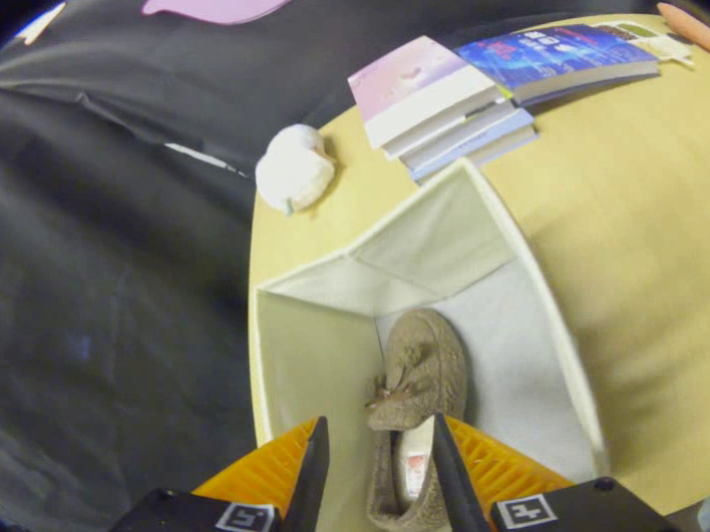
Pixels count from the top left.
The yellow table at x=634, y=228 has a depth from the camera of 9 in.
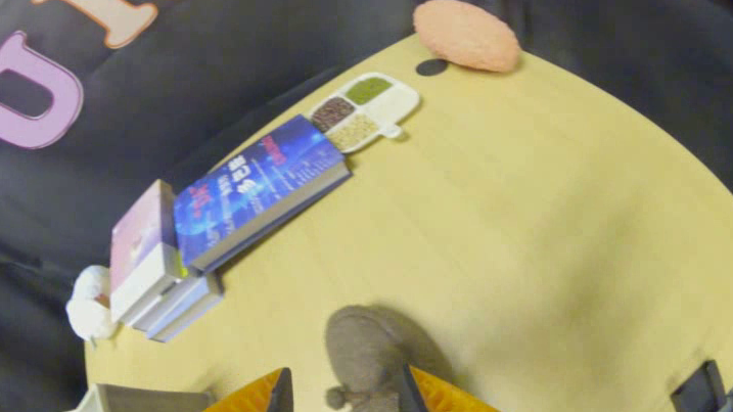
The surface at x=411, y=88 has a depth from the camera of 19 in.
